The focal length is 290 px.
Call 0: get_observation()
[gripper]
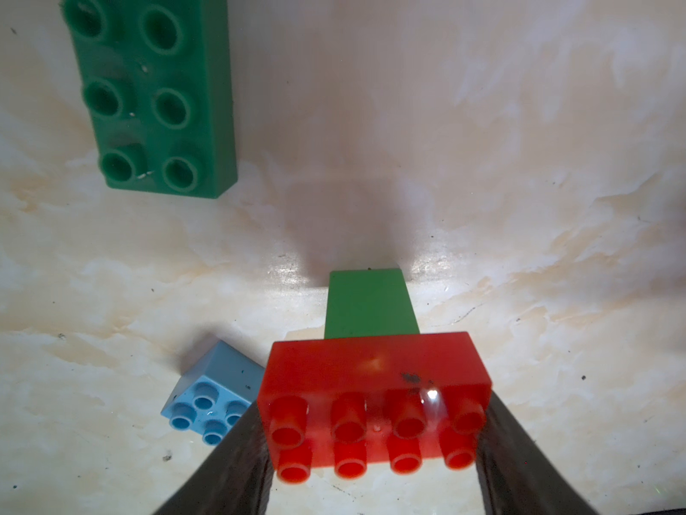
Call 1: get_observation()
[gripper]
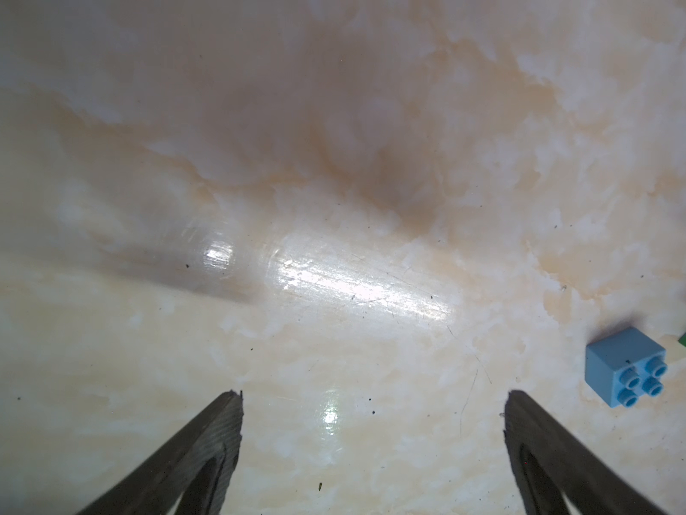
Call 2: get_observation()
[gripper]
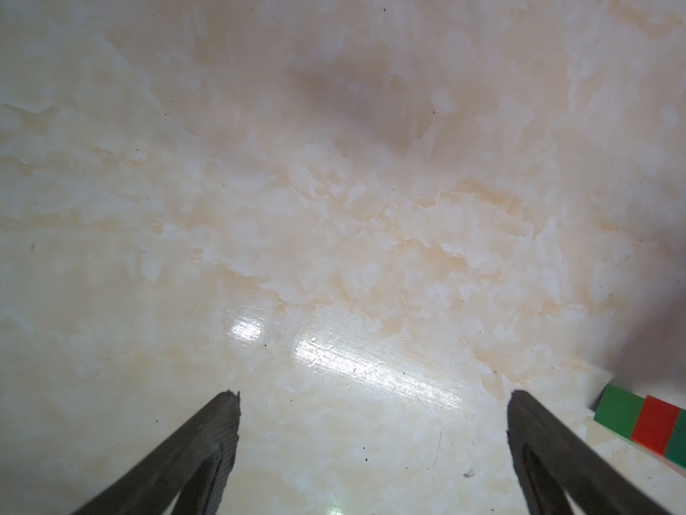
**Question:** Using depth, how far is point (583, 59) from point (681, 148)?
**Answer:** about 10 cm

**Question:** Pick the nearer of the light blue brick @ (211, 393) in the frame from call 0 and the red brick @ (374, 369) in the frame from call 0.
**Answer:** the red brick

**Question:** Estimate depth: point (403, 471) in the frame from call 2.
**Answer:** about 24 cm

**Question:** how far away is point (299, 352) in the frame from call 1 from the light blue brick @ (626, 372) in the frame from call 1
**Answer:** about 18 cm

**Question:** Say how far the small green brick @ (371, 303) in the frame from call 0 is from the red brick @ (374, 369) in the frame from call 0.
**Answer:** about 4 cm

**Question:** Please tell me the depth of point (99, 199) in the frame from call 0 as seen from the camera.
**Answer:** about 11 cm

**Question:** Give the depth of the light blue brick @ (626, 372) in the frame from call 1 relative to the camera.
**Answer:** about 15 cm

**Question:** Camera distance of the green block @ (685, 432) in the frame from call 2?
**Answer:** about 16 cm

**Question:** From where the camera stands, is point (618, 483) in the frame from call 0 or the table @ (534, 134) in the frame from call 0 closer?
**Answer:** the table @ (534, 134) in the frame from call 0

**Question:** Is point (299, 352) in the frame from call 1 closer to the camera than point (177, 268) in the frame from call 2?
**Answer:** yes

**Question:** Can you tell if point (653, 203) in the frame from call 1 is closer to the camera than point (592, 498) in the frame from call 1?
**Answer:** no

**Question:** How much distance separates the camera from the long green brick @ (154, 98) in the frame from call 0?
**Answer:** about 8 cm

